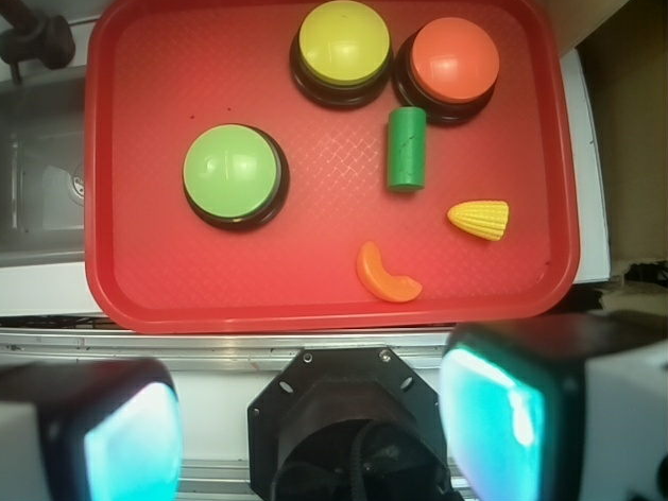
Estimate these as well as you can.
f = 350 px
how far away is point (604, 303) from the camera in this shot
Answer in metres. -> 0.295 m
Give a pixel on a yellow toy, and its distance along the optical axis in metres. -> (480, 218), 0.279 m
